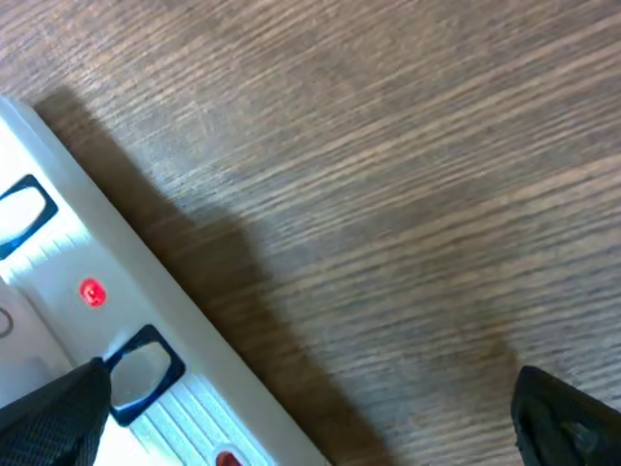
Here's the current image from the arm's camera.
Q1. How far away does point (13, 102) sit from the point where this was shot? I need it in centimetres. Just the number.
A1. 13.0

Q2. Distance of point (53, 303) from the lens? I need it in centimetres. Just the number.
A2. 10.6

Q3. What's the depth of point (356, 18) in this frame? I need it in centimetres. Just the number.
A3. 10.6

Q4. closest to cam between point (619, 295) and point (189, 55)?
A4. point (619, 295)

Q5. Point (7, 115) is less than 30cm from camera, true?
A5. yes

